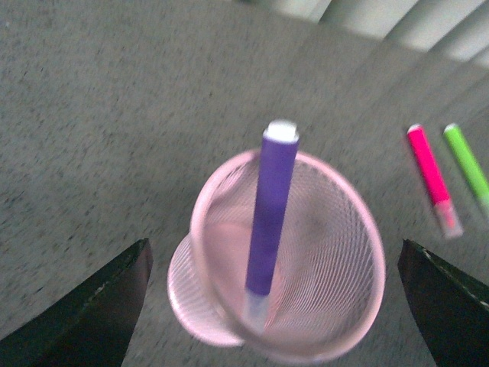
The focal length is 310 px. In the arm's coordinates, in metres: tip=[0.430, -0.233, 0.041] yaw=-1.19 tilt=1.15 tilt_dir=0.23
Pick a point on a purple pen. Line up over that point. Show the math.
Purple pen: pixel (273, 214)
Going straight down, the gripper lands at: (201, 313)
Error right in the picture ≈ 0.011 m
Error up in the picture ≈ 0.027 m
Picture right, in the arm's axes = (cos(yaw), sin(yaw)) = (cos(-1.19), sin(-1.19)) = (0.372, -0.928)
Picture up, in the arm's axes = (-sin(yaw), cos(yaw)) = (0.928, 0.372)
Move = error right × picture right + error up × picture up = 0.011 × (0.372, -0.928) + 0.027 × (0.928, 0.372) = (0.029, 0.000) m
Goal = tip + move = (0.430, -0.233) + (0.029, 0.000) = (0.459, -0.233) m
Distance to move = √(0.029² + 0.000²) = 0.029 m
Lined up to begin with (within 0.02 m)? 0.029 ≥ 0.02, so no
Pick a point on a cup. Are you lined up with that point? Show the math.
Cup: pixel (336, 228)
Going straight down, the gripper lands at: (201, 313)
Error right in the picture ≈ 0.050 m
Error up in the picture ≈ 0.032 m
Picture right, in the arm's axes = (cos(yaw), sin(yaw)) = (cos(-1.19), sin(-1.19)) = (0.372, -0.928)
Picture up, in the arm's axes = (-sin(yaw), cos(yaw)) = (0.928, 0.372)
Move = error right × picture right + error up × picture up = 0.050 × (0.372, -0.928) + 0.032 × (0.928, 0.372) = (0.048, -0.034) m
Goal = tip + move = (0.430, -0.233) + (0.048, -0.034) = (0.478, -0.267) m
Distance to move = √(0.048² + (-0.034)²) = 0.059 m
Lined up (within 0.02 m)? 0.059 ≥ 0.02, so no
